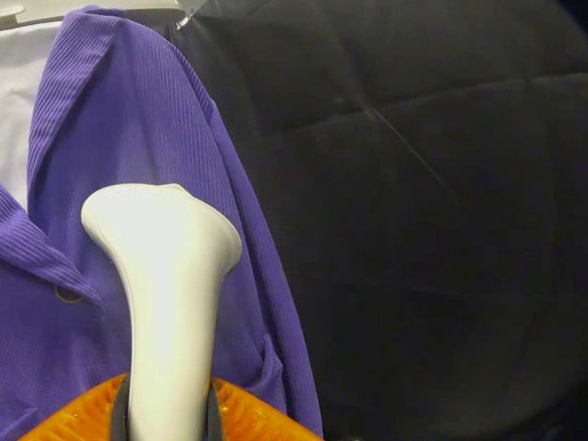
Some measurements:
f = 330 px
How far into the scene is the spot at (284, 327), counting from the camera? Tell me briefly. The camera is separated from the spot at (284, 327) by 25.1 centimeters.
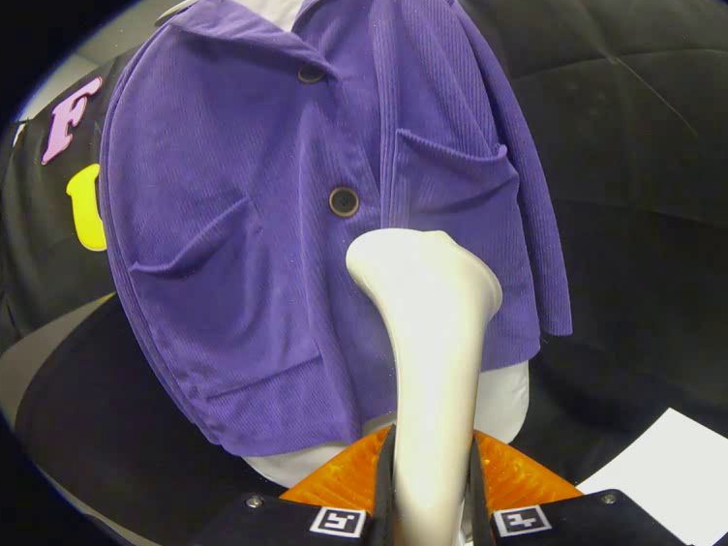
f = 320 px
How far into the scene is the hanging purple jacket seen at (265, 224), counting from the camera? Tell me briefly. The camera is separated from the hanging purple jacket seen at (265, 224) by 22.6 centimeters.
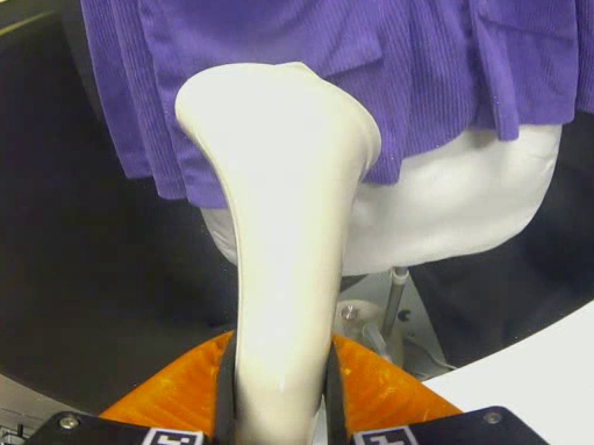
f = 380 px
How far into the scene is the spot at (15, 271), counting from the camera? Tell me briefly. The camera is separated from the spot at (15, 271) by 17.4 centimeters.
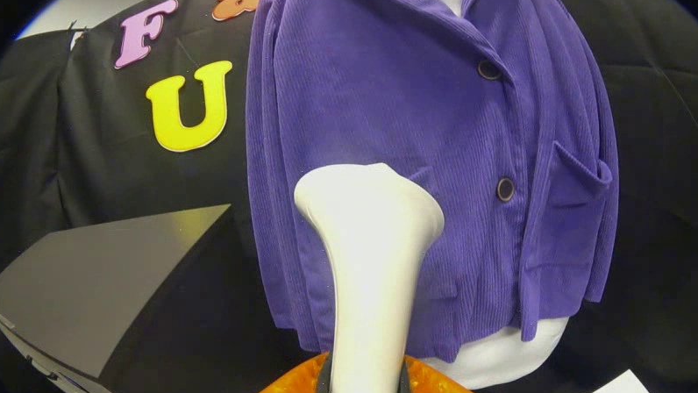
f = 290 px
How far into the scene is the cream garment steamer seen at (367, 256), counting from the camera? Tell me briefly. The camera is separated from the cream garment steamer seen at (367, 256) by 12.5 centimeters.
